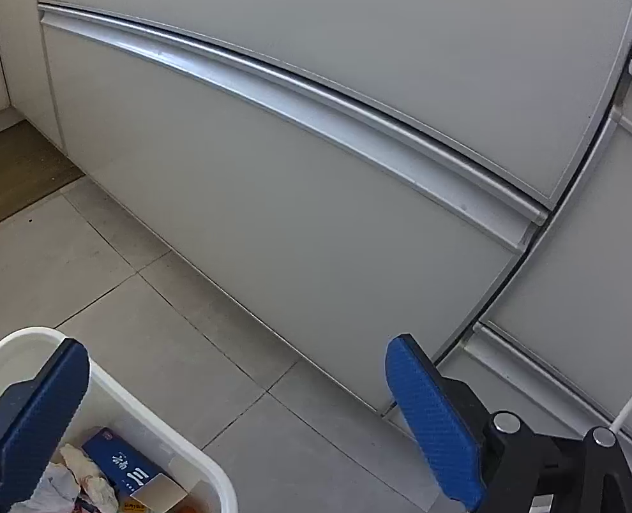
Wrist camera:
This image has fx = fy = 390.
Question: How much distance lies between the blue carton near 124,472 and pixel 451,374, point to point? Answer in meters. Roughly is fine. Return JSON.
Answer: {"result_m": 0.33}

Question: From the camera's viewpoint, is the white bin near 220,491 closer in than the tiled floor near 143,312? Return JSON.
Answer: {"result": true}

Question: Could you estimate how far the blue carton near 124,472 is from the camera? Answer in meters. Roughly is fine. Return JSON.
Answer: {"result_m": 0.31}

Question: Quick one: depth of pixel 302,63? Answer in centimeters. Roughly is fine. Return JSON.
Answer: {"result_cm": 26}

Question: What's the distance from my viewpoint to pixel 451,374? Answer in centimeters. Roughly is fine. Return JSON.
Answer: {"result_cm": 34}

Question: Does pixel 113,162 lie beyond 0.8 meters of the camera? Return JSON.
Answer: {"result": false}

